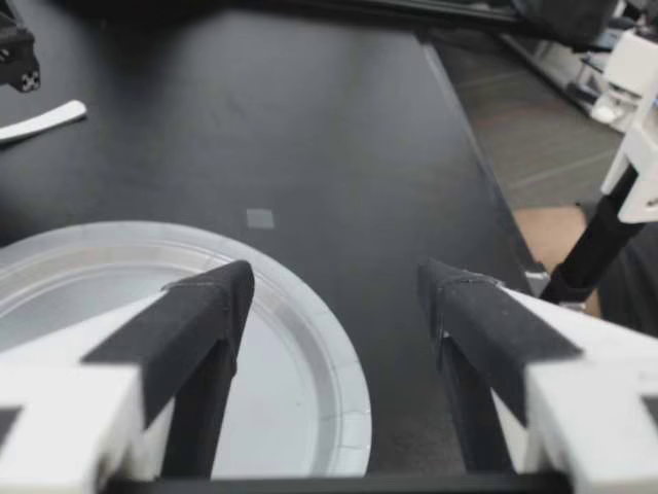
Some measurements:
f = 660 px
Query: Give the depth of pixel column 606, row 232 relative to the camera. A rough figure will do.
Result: 396 millimetres, roughly.
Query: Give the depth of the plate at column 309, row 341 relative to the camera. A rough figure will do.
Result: 400 millimetres, roughly.
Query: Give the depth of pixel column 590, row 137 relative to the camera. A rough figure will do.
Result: 1885 millimetres, roughly.
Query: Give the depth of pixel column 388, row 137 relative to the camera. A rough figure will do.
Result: 572 millimetres, roughly.
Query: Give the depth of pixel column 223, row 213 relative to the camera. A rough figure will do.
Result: 467 millimetres, roughly.
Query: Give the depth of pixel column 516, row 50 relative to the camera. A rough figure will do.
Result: 2102 millimetres, roughly.
